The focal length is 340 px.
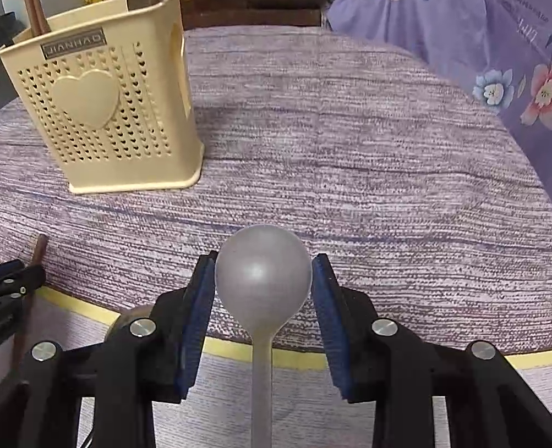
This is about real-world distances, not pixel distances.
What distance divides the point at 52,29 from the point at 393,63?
0.416m

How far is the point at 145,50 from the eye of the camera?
7.24 inches

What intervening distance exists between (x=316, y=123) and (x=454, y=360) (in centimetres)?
29.2

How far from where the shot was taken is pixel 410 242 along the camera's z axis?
0.762ft

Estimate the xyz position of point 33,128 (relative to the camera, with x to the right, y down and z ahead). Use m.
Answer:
(-0.337, -0.121, 0.368)

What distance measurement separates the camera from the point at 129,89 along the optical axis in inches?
8.11

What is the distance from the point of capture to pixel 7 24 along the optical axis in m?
0.609

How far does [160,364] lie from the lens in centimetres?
7.5

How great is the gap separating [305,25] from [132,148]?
0.586 metres

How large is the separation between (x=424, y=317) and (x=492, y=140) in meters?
0.226

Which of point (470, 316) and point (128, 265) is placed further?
point (128, 265)

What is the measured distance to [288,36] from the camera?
0.496m

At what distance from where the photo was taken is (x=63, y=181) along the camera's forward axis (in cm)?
29.6

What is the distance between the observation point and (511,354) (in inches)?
6.74

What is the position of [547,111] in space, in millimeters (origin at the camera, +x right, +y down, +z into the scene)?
(517, -187, 458)

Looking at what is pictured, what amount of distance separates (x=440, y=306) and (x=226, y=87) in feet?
1.117

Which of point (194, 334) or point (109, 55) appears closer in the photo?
point (194, 334)

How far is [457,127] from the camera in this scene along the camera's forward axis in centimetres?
32.1

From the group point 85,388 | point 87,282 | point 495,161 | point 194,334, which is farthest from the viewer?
point 495,161

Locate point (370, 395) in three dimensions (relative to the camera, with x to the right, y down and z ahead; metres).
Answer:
(0.023, 0.043, 0.074)

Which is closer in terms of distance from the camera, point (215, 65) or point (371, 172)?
point (371, 172)

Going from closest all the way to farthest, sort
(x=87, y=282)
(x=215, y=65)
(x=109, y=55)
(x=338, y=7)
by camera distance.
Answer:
1. (x=109, y=55)
2. (x=87, y=282)
3. (x=215, y=65)
4. (x=338, y=7)

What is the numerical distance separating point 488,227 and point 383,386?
220mm
